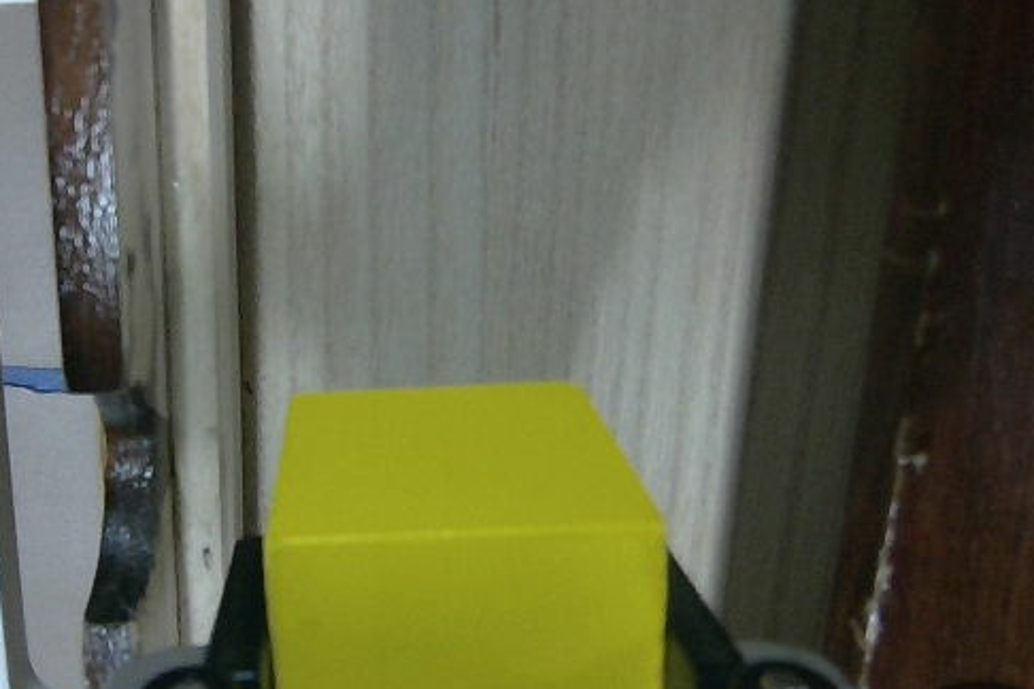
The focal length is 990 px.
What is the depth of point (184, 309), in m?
0.179
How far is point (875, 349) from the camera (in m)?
0.145
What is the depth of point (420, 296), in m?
0.222
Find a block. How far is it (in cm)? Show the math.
Location: (464, 543)
Endpoints: (267, 564), (664, 564)
Apparent span = 664 - 267 = 397 px
True span ≈ 4.9 cm
Distance from the camera = focal length * true span / apparent span = 990 * 4.9 / 397 = 12.2 cm
